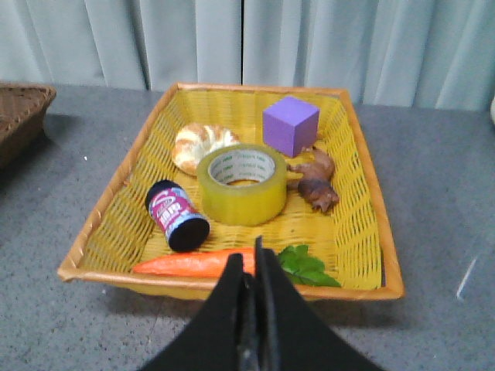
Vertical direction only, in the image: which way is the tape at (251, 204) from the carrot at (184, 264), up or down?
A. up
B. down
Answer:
A
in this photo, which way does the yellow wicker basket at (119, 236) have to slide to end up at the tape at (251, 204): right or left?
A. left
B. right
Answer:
B
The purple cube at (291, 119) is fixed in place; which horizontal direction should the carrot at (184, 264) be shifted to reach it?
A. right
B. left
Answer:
A
